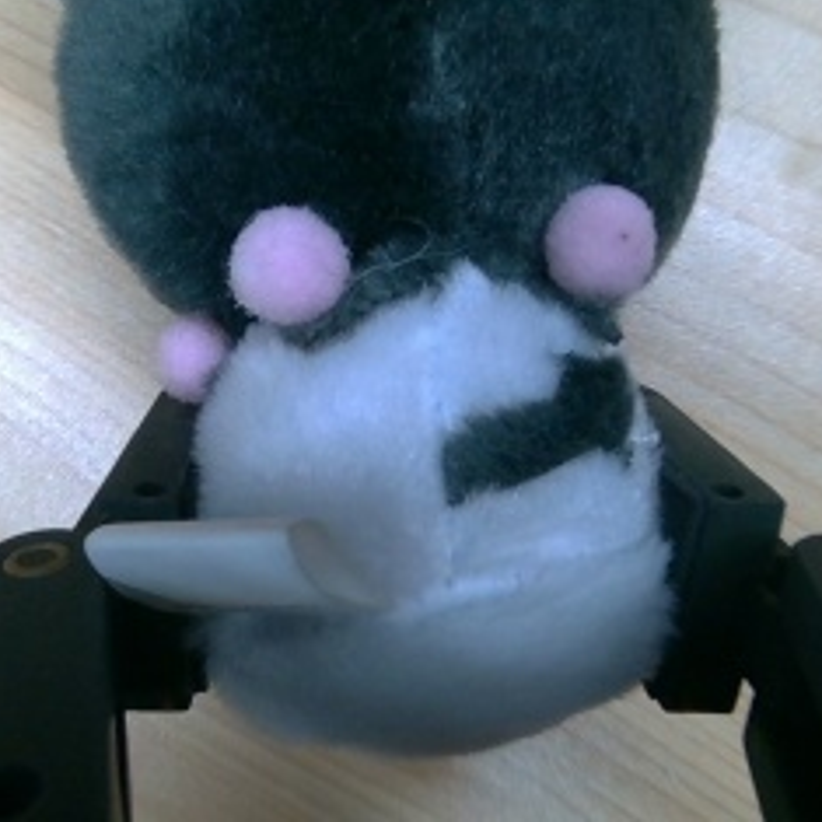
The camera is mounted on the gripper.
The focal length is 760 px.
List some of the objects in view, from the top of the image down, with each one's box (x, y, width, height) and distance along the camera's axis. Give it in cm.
- pink pom-pom: [546, 185, 112, 116]; 7.9 cm
- pink pom-pom: [231, 206, 119, 119]; 7.9 cm
- pink pom-pom: [157, 315, 74, 87]; 9.8 cm

